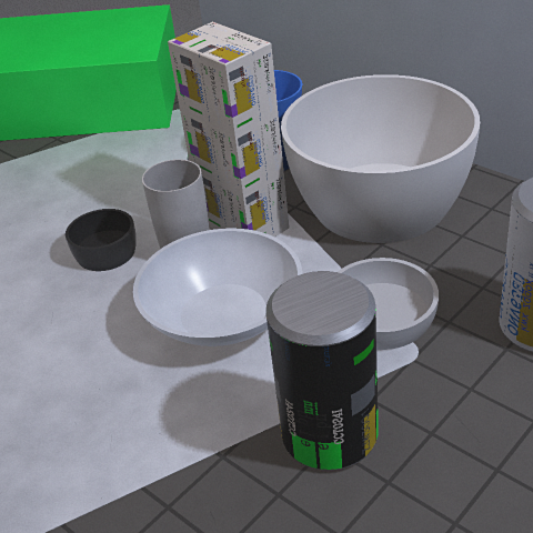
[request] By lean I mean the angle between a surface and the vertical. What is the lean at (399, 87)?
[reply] Roughly 3 deg
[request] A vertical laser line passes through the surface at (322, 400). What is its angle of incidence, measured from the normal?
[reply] Roughly 90 deg
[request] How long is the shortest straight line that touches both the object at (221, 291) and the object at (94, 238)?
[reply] Roughly 5 cm
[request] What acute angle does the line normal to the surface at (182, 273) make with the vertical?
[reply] Roughly 47 deg
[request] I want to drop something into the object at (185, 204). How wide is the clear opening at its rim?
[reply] Roughly 5 cm
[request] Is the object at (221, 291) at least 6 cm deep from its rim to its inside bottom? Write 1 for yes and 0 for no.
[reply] 0
